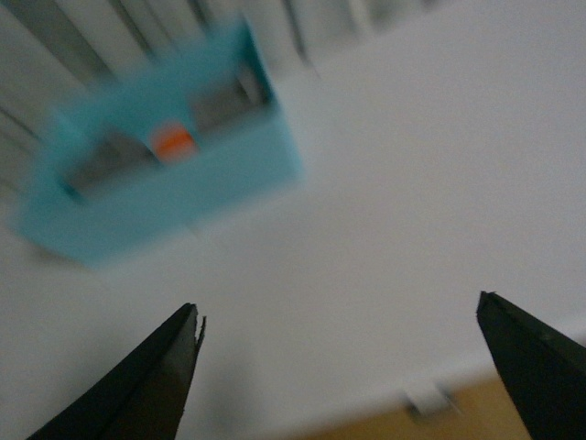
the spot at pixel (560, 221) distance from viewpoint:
0.302 metres
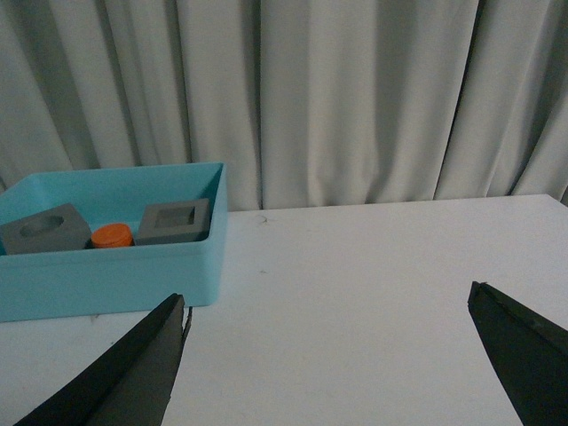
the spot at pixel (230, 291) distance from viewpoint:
0.467 metres
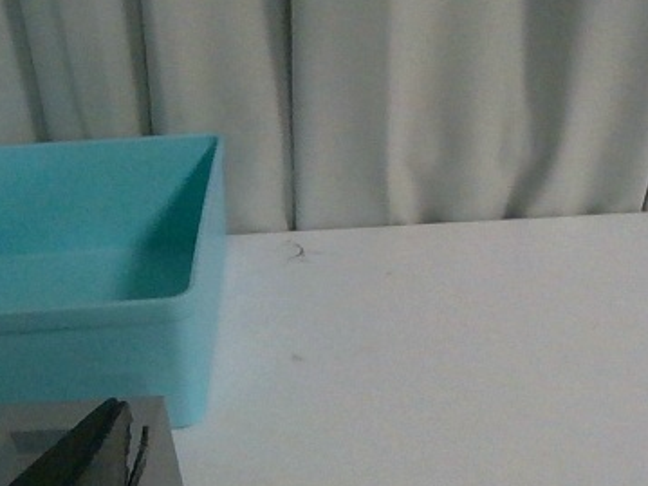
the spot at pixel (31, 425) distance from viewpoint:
0.347 metres
